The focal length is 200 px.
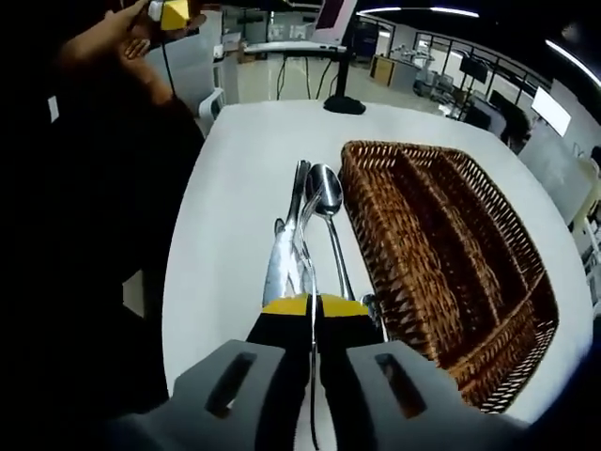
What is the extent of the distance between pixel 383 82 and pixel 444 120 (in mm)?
4708

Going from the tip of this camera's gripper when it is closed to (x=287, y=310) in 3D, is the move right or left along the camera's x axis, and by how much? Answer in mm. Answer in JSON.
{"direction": "left", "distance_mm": 23}

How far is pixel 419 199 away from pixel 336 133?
0.671 feet

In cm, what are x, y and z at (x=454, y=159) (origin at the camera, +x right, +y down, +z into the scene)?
(25.2, -8.8, 27.4)

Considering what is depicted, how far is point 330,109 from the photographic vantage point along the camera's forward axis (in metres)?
0.424

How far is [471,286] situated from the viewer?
0.133 metres

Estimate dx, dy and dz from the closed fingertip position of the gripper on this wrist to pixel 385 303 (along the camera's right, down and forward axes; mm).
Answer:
(52, 24, 20)

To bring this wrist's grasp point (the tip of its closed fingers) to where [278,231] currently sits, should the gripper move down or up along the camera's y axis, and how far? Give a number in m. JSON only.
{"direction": "up", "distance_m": 0.033}

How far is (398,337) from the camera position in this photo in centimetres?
12.4

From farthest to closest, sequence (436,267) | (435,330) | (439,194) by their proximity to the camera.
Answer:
(439,194) → (436,267) → (435,330)

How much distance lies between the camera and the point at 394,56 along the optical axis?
3.973 m

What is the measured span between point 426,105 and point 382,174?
465.4 cm

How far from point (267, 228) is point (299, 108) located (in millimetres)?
343

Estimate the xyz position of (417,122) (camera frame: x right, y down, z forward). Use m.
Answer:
(0.295, -0.242, 0.459)

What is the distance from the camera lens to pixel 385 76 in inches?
153.05

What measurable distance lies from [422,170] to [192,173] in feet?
1.179

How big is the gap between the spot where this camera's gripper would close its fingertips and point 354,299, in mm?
49

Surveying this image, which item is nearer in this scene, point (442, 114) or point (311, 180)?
point (311, 180)

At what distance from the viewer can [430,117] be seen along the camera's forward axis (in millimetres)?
521

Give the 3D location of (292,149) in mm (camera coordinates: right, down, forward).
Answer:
(-29, -94, 303)

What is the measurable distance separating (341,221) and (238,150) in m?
0.201

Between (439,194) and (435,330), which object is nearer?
(435,330)

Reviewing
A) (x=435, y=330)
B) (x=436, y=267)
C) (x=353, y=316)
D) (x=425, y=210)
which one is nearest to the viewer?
(x=353, y=316)

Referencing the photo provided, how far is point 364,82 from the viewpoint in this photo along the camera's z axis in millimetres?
3999

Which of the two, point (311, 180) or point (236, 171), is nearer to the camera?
point (311, 180)

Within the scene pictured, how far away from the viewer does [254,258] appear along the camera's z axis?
0.180 metres

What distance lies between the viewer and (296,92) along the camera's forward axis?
2872 mm
